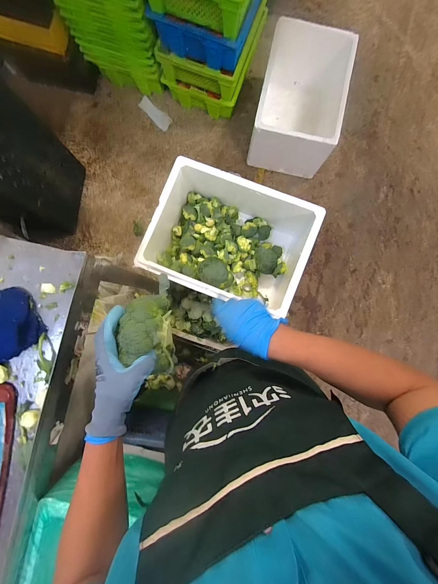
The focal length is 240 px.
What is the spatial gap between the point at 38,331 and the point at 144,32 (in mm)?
1357

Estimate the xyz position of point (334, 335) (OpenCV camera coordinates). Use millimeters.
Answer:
(638, 239, 1316)

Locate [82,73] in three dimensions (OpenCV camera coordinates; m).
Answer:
(-0.755, -1.205, 1.317)

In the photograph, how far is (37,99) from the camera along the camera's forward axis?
53.32 inches

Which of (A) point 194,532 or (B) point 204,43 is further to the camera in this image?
(B) point 204,43

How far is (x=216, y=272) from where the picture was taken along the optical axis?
2.977 ft

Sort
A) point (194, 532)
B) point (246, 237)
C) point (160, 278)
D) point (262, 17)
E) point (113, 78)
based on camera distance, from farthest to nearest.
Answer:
point (113, 78), point (262, 17), point (246, 237), point (160, 278), point (194, 532)

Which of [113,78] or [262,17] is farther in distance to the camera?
[113,78]

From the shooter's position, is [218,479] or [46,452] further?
[46,452]

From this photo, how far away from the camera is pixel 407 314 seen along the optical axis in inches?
52.36

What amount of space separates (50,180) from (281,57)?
1.287 meters

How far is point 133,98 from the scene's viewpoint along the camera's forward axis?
137.8 centimetres

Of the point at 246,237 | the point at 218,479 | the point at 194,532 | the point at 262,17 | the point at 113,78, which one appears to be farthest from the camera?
the point at 113,78

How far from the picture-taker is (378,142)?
4.598ft

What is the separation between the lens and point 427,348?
1.306m

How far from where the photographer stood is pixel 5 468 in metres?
0.501

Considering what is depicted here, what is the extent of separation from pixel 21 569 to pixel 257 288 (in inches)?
39.48

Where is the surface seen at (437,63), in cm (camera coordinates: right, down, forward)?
(129.6, -135.9, 141.6)

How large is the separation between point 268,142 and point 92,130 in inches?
39.86

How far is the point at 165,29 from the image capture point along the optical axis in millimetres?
1031

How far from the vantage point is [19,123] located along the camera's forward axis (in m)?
0.926

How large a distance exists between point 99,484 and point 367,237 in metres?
1.559

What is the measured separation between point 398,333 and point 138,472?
141.3 cm
